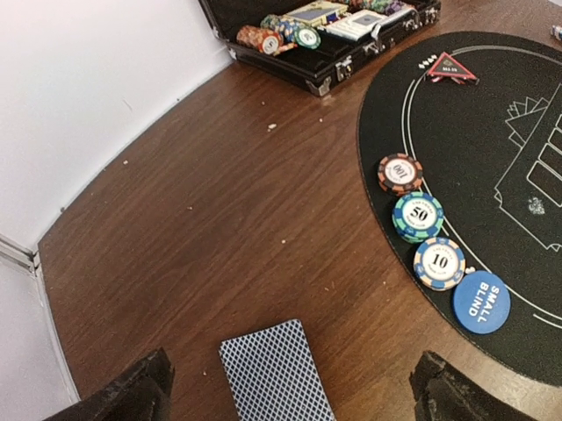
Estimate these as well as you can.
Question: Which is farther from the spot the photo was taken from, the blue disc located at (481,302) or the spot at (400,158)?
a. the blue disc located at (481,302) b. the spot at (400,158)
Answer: b.

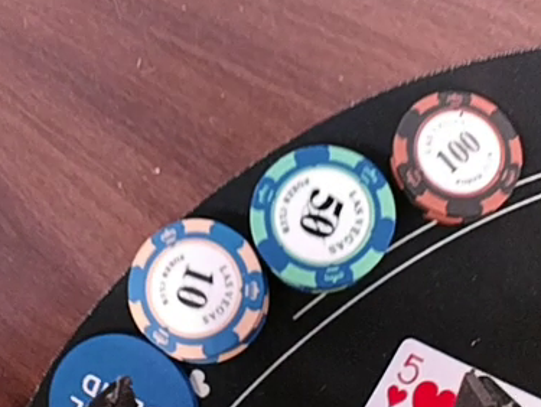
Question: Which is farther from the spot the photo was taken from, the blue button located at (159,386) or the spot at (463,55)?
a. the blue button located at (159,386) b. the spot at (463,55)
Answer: b.

